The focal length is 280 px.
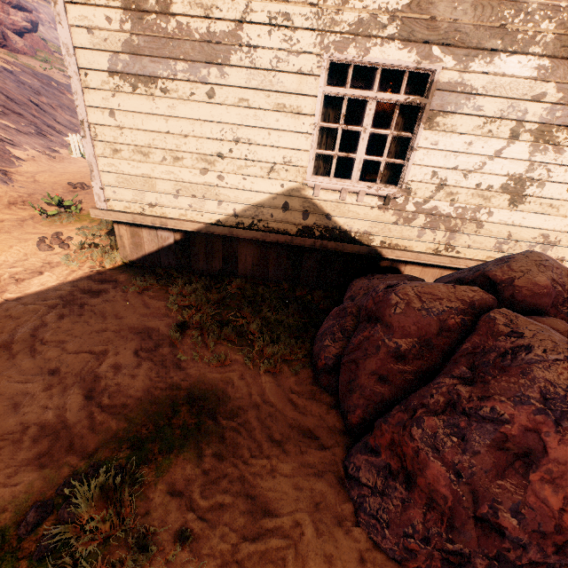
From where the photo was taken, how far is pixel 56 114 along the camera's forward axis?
52.0ft

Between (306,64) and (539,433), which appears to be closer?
(539,433)

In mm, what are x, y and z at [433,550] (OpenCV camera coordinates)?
(1010, 1801, 1918)

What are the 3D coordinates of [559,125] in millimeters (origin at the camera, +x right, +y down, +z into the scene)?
(3445, -1981, 3551)

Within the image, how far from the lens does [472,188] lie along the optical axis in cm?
400

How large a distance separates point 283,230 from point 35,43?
1307 inches

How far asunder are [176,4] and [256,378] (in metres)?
4.50

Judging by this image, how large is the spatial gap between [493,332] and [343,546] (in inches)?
75.9

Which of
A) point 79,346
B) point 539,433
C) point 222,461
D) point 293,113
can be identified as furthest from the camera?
point 293,113

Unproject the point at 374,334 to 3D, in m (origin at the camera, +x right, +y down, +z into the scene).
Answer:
(0.87, 0.48, 2.75)

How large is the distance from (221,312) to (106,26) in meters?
3.91

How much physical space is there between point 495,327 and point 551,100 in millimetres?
3296

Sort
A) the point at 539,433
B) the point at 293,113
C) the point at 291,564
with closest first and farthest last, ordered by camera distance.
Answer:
the point at 539,433 < the point at 291,564 < the point at 293,113

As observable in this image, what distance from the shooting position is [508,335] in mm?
2021

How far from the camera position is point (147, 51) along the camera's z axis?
11.8ft

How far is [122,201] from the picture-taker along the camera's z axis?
181 inches

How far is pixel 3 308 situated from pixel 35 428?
231 cm

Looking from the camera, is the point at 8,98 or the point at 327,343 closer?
the point at 327,343

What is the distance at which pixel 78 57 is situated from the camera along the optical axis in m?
3.70

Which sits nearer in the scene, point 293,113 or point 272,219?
point 293,113

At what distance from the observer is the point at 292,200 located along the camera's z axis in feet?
14.2

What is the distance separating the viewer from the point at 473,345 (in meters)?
2.16

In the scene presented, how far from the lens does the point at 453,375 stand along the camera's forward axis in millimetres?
2137
